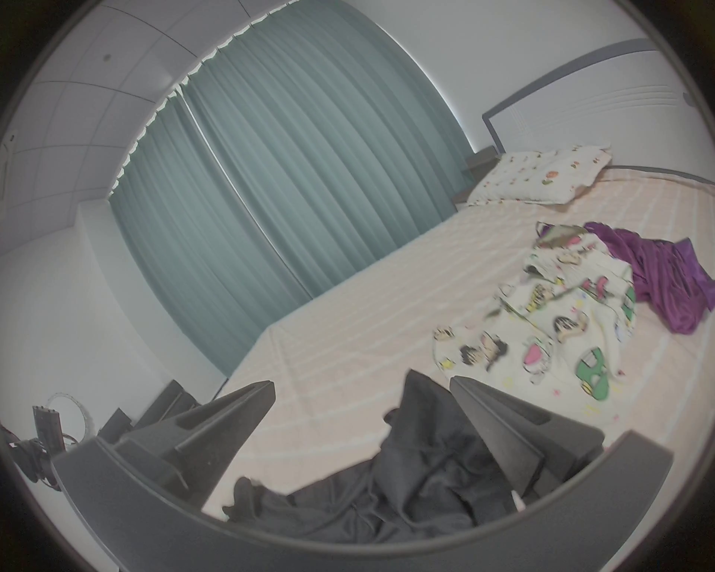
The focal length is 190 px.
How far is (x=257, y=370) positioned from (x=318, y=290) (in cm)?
90.5

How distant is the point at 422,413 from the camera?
21.7cm

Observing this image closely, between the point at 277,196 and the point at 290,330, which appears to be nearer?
the point at 290,330

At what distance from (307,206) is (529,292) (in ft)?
4.618

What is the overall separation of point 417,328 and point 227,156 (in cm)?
177.4

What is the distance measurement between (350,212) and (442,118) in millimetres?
1039

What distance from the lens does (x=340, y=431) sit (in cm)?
29.3

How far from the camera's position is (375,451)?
231 mm

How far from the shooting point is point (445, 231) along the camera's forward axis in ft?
2.857

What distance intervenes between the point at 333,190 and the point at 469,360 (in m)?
1.360

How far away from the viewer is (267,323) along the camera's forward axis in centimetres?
169.9

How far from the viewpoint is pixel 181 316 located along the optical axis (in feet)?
5.526

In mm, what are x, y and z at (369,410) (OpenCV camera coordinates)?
(24, 220, 305)

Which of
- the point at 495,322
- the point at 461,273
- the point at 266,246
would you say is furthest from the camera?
the point at 266,246

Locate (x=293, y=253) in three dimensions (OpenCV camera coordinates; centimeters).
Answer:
(-49.6, -25.8, 146.0)

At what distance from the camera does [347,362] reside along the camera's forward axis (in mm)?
466

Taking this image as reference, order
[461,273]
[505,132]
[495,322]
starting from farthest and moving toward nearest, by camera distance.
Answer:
[505,132] > [461,273] > [495,322]

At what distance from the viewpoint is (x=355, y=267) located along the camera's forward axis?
4.940 ft

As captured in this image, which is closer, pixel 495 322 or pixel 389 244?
pixel 495 322

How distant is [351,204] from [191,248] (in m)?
1.508

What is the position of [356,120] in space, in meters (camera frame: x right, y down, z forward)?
(-0.002, -1.178, 1.110)

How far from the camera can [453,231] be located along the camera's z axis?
2.641 ft

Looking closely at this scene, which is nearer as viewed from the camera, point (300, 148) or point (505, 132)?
point (505, 132)
